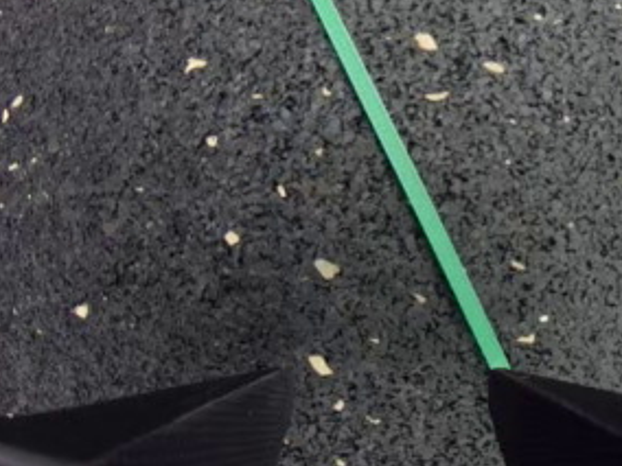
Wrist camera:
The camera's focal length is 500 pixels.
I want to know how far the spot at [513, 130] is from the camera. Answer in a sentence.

The spot at [513, 130] sits about 12 centimeters away.

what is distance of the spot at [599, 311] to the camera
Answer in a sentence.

It's roughly 12 centimeters from the lens.

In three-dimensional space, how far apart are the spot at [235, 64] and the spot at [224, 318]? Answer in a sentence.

The distance is about 7 centimeters.

